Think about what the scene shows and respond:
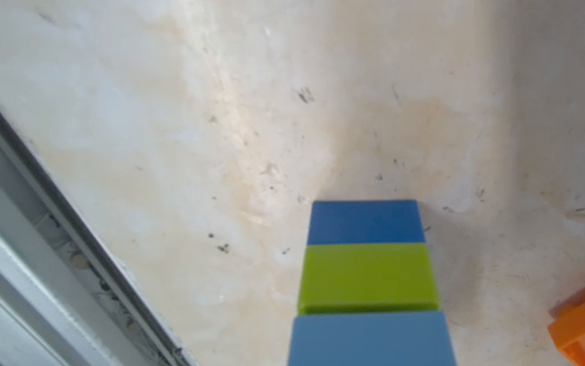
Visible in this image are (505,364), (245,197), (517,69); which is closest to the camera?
(517,69)

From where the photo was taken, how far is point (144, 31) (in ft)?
0.317

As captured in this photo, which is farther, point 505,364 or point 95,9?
point 505,364

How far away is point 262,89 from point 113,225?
0.205ft

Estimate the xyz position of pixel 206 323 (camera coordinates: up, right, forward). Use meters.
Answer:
(-0.047, -0.029, 0.145)

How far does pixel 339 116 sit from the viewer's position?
99 millimetres

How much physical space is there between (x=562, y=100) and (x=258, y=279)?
104mm

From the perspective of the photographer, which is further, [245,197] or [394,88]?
[245,197]

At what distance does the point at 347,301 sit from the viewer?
82 mm

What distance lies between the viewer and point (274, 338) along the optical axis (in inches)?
5.74

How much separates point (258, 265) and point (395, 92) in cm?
6.8

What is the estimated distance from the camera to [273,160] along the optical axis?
4.25 inches

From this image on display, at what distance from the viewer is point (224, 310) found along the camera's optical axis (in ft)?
0.463

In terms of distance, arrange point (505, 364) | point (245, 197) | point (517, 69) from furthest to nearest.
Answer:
point (505, 364) > point (245, 197) > point (517, 69)

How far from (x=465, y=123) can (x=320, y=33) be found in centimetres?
4.2

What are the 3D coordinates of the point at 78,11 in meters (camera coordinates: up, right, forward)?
(0.035, -0.045, 0.097)

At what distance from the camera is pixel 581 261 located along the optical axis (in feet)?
0.360

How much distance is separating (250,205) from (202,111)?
0.093 feet

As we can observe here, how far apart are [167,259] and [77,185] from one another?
31 millimetres

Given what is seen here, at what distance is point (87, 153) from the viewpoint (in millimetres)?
116

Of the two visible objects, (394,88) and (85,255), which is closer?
(394,88)

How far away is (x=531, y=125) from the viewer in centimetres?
9.1

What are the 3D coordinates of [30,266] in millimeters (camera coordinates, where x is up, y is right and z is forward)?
(-25, -79, 139)
